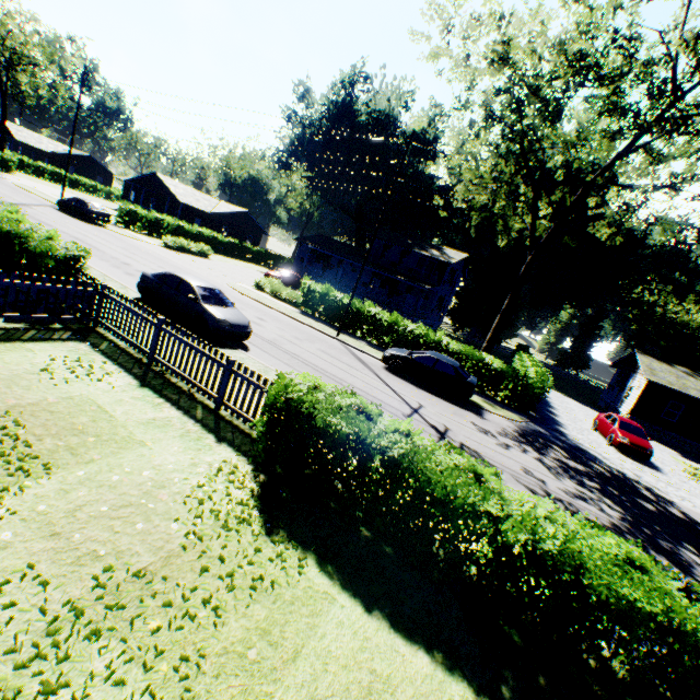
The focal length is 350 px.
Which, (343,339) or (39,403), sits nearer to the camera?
(39,403)

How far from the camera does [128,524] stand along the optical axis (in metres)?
4.54

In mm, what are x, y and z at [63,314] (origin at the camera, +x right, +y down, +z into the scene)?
(-7495, -932, 9172)

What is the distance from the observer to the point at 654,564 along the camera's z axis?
489cm

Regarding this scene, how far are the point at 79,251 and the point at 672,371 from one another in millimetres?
42339

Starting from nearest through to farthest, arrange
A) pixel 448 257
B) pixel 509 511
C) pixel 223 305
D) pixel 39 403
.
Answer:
pixel 509 511, pixel 39 403, pixel 223 305, pixel 448 257

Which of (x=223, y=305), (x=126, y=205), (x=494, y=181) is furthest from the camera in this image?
(x=494, y=181)

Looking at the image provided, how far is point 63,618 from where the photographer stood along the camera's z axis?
3.33m

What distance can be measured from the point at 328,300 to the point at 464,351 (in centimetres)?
981

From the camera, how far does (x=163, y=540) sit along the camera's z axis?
4.50m

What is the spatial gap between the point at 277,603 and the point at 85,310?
30.3ft

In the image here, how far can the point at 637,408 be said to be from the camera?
99.0 feet

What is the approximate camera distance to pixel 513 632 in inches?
202

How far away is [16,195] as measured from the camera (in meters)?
29.2

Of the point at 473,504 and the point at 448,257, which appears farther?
the point at 448,257

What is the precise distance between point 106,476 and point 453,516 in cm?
513

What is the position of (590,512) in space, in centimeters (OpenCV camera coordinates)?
(705, 477, 1027)

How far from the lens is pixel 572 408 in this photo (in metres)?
29.3

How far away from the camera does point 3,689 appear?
110 inches

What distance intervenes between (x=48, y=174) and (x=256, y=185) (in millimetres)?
36196

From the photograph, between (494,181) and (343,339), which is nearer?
(343,339)

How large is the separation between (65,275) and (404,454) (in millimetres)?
10713

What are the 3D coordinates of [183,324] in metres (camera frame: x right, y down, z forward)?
(-6.06, -0.93, 12.72)
